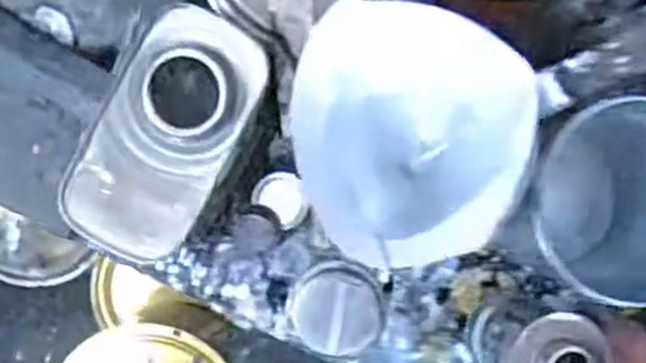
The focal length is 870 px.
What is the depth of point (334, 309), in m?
0.566
